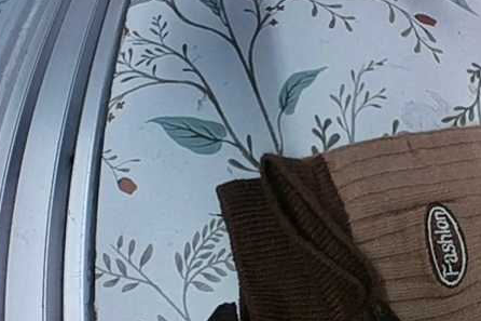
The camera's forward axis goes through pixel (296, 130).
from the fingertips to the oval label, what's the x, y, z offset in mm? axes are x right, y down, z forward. (46, -19, 15)
